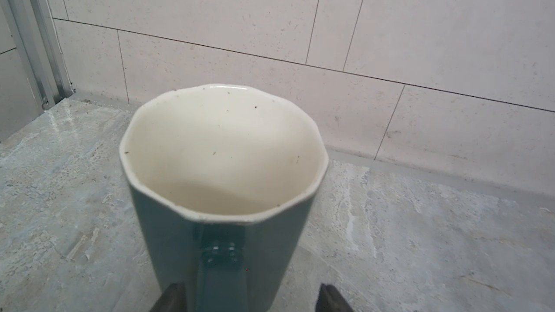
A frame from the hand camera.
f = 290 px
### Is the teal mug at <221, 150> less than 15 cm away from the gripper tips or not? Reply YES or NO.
YES

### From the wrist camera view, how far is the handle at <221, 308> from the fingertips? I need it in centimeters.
1.5 cm

